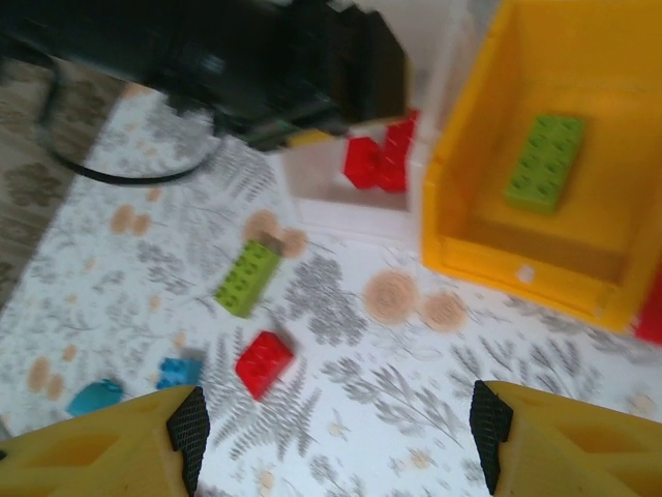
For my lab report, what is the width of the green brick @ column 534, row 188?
0.031 meters.
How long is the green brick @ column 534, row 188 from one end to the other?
0.067 meters.
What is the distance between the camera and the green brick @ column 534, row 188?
0.262 meters.
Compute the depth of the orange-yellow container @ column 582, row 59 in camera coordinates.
0.265 meters.
